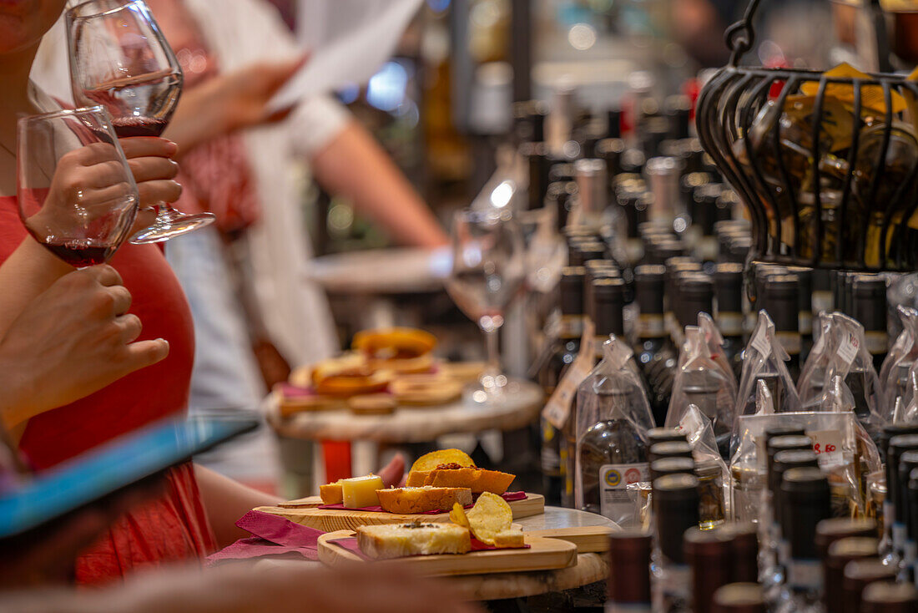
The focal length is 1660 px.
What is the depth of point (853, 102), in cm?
128.6
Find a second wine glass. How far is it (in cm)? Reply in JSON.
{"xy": [486, 281], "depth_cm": 215.5}
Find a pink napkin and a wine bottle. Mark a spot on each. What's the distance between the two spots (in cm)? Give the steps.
Pink napkin: at (436, 512), depth ≈ 128.5 cm
Wine bottle: at (557, 372), depth ≈ 193.8 cm
Offset across the image ≈ 15.6 cm
Depth offset = 193.8 − 128.5 = 65.3 cm
Total distance = √(offset across the image² + depth offset²) = √(15.6² + 65.3²) = 67.1 cm
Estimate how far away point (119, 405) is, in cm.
143.4
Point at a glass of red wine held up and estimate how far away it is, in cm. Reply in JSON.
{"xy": [75, 184], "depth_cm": 126.7}
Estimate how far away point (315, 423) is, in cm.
202.8
